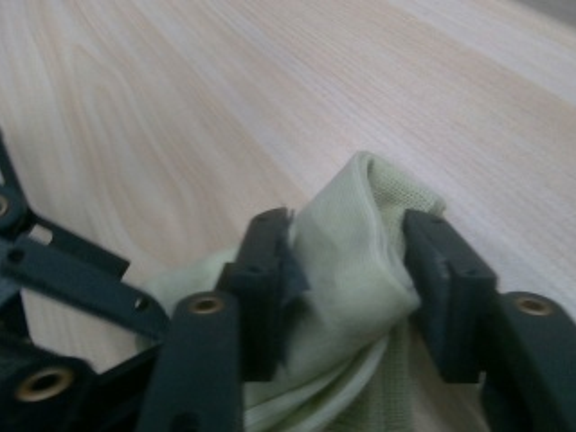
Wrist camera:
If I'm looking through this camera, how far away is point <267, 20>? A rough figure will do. 18cm.
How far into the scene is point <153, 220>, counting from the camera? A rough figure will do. 15cm.
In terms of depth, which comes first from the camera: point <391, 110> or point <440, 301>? Point <440, 301>.
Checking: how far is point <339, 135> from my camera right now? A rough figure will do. 14cm.
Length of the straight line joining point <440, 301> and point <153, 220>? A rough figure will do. 12cm.
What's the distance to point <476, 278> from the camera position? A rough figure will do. 7cm.
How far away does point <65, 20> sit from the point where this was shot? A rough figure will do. 25cm.
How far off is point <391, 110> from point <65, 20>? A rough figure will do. 22cm.
